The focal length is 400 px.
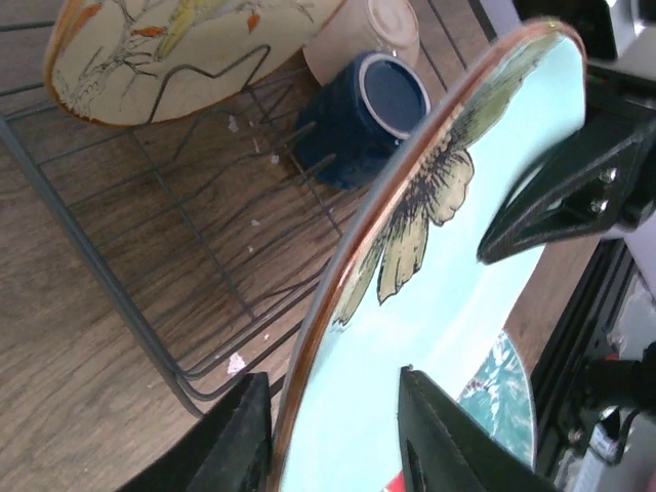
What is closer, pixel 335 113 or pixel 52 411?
pixel 52 411

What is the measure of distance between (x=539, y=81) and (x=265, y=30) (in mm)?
219

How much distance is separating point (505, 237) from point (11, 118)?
30.0cm

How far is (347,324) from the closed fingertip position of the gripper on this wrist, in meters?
0.025

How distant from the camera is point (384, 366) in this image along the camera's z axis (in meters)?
0.150

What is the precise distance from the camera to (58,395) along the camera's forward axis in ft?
0.772

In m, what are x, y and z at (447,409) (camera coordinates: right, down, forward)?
(0.020, 0.028, 0.070)

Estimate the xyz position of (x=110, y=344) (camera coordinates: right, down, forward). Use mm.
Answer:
(-142, 61, 255)

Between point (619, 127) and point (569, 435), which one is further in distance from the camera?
point (569, 435)

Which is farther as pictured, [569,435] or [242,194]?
[569,435]

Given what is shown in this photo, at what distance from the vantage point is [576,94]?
149 millimetres

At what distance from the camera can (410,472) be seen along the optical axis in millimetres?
82

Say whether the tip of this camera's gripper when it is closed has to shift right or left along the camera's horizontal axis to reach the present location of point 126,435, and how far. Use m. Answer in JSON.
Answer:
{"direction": "left", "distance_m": 0.129}

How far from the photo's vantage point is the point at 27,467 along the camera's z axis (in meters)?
0.221

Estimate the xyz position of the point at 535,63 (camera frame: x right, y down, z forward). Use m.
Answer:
(0.060, -0.055, 0.117)

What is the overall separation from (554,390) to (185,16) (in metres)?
0.552

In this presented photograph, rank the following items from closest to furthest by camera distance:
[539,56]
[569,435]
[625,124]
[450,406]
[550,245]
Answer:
[450,406]
[539,56]
[625,124]
[569,435]
[550,245]

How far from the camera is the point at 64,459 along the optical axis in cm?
23.0

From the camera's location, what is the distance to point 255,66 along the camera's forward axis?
0.315 meters

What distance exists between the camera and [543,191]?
17.4cm

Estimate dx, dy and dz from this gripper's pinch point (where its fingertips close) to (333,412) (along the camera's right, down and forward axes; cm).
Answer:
(0.0, 1.7, 3.3)

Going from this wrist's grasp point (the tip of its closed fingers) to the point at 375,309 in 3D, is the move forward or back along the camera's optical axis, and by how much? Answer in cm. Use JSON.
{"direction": "forward", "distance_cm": 3.3}

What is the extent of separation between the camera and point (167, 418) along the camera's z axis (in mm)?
263

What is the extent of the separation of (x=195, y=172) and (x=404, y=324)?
8.80 inches

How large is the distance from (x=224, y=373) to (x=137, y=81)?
20.5 cm

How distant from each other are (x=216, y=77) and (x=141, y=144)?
7.5 cm

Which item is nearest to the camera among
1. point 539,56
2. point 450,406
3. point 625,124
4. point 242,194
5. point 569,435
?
point 450,406
